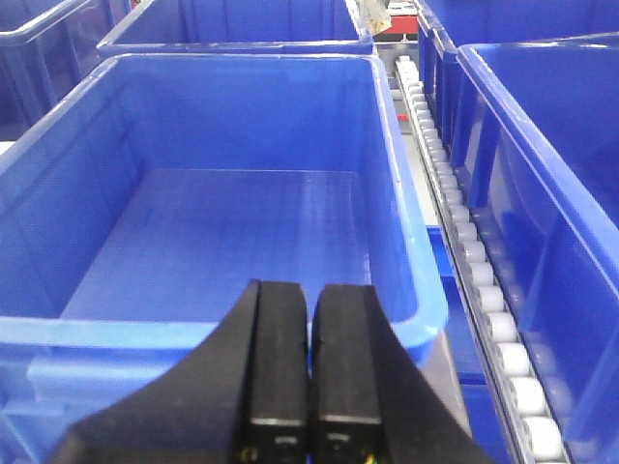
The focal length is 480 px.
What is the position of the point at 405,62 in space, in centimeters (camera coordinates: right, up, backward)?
(23.6, 32.4, -104.5)

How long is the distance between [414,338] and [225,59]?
44.1 cm

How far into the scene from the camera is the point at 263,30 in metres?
1.001

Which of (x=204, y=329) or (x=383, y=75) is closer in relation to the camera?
(x=204, y=329)

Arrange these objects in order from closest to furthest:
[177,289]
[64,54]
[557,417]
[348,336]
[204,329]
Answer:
[348,336] < [204,329] < [557,417] < [177,289] < [64,54]

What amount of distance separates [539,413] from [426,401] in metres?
0.374

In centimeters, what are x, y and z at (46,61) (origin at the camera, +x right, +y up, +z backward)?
(-37.2, 22.2, -71.5)

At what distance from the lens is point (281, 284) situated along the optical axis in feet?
0.401

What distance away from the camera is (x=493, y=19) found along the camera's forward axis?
90.9 cm

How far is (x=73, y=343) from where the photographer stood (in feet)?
0.759

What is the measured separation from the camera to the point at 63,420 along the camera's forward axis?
286 mm

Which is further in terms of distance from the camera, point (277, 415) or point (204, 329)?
point (204, 329)

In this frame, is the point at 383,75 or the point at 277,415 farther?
the point at 383,75

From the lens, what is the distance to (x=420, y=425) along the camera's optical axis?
73mm

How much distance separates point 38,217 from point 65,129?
0.090 meters

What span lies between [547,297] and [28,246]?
42.1 cm

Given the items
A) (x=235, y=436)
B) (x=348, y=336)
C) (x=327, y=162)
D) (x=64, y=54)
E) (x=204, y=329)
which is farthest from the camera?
(x=64, y=54)

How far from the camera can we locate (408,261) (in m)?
0.281

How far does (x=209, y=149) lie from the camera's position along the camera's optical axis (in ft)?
2.084

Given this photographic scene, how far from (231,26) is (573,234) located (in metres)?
0.857

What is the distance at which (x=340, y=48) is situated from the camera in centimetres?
59.9

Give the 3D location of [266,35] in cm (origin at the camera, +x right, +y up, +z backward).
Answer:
(-6.5, 36.8, -100.6)
